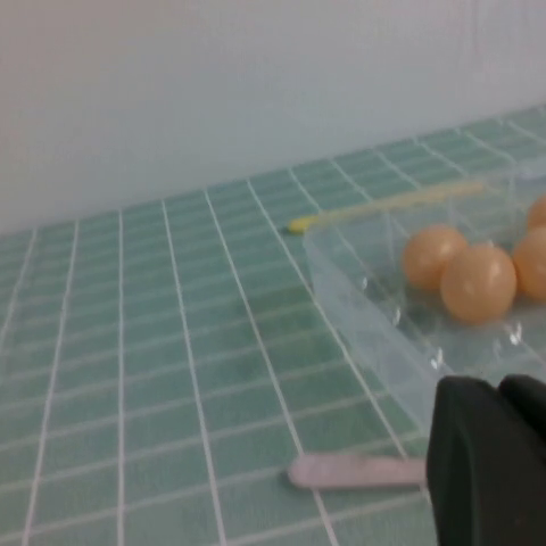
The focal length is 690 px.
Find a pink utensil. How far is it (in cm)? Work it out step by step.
Pixel: (353, 469)
Edge pixels: (356, 454), (356, 488)
Span in pixels = 488 - 454 = 34 px
True span ≈ 1.7 cm
Depth = focal length × true span / span in pixels = 690 × 1.7 / 34 = 34.5 cm
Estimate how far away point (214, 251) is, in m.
0.619
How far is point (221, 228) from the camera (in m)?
0.665
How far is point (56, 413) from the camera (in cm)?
44.3
